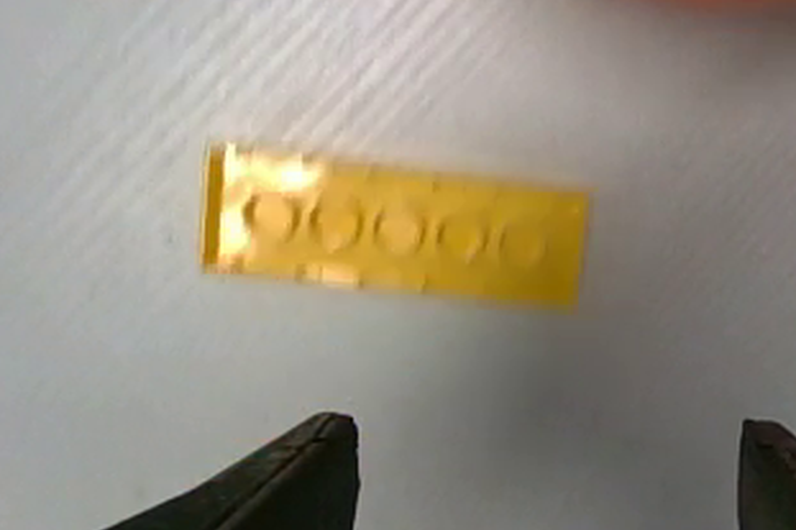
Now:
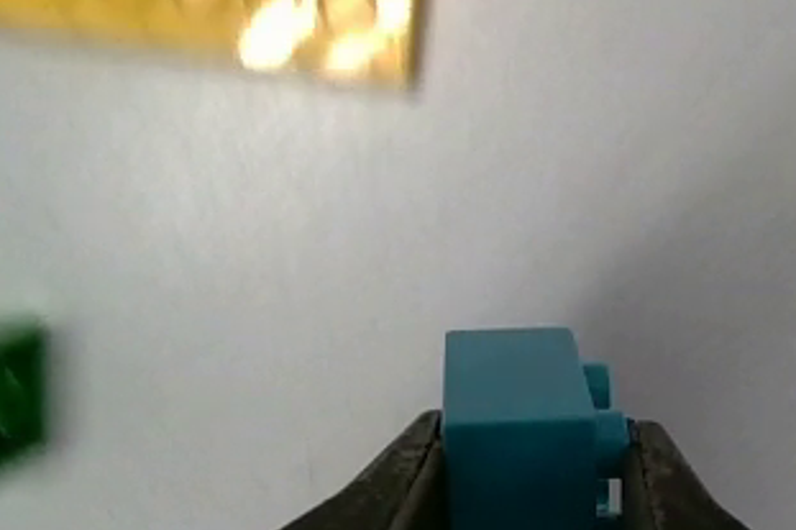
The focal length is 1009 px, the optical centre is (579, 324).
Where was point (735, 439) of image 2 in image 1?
out of view
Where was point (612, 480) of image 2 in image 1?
moved
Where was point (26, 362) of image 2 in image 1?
out of view
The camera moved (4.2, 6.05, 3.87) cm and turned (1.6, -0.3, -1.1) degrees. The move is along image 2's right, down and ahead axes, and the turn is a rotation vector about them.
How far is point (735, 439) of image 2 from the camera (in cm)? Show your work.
Same point in image 1: out of view, so can't triangulate
Depth by eye ~ 25.9 cm
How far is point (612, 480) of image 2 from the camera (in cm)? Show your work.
Same point in image 1: it moved, so can't triangulate
Depth by eye ~ 13.7 cm
